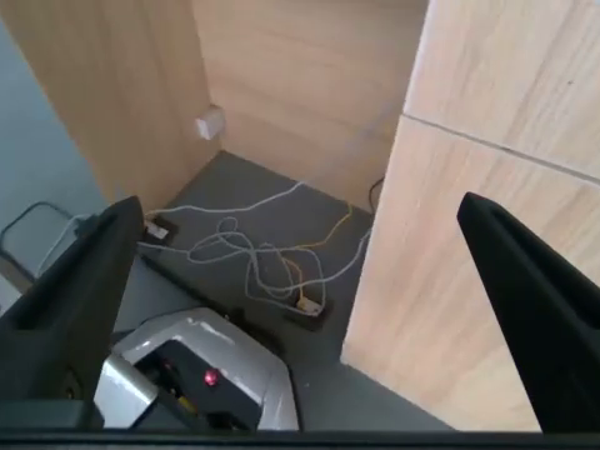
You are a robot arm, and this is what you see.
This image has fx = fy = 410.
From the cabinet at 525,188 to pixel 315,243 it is 101 cm.
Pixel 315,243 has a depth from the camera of 136 cm.
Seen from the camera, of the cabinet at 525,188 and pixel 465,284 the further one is pixel 465,284.
